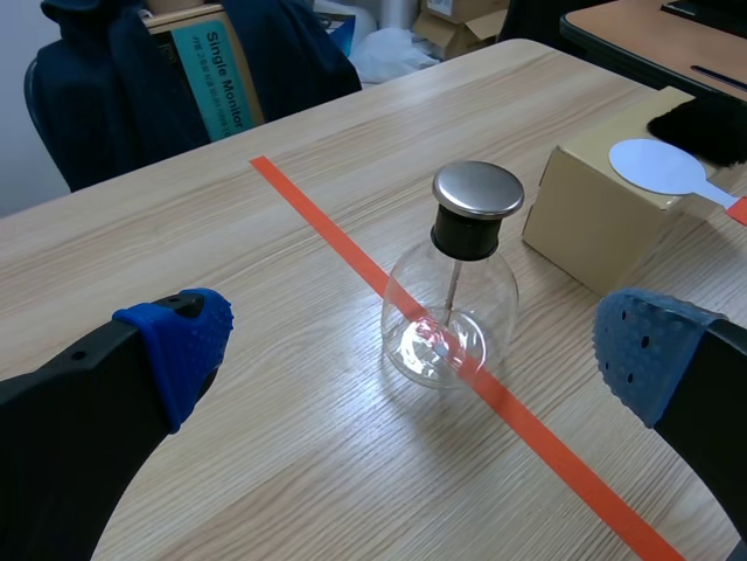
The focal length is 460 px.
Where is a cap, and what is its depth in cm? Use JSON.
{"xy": [479, 193], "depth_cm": 24.1}
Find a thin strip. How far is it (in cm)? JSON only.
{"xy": [644, 540], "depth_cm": 27.3}
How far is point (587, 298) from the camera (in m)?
0.394
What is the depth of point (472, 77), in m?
0.654
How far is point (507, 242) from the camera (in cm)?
43.8
